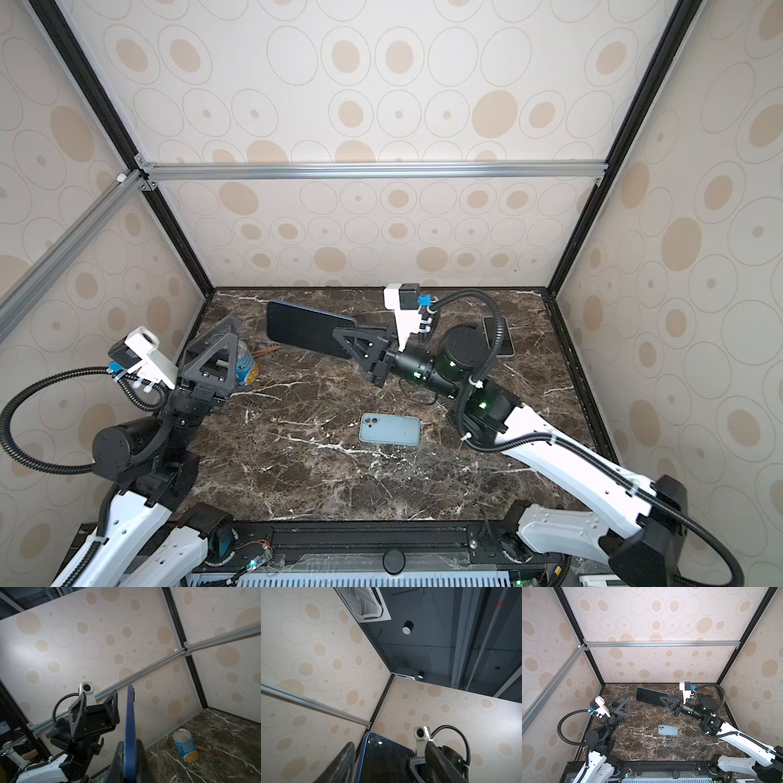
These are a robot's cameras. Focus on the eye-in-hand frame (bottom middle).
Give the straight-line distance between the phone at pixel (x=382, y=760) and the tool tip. 3.2 inches
